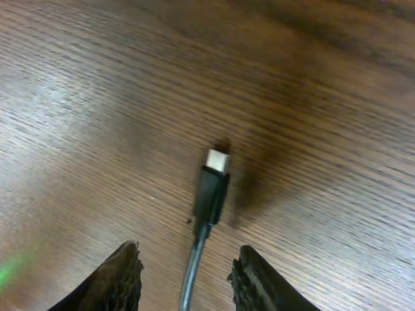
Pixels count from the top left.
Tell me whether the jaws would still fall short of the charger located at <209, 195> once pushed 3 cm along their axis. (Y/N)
N

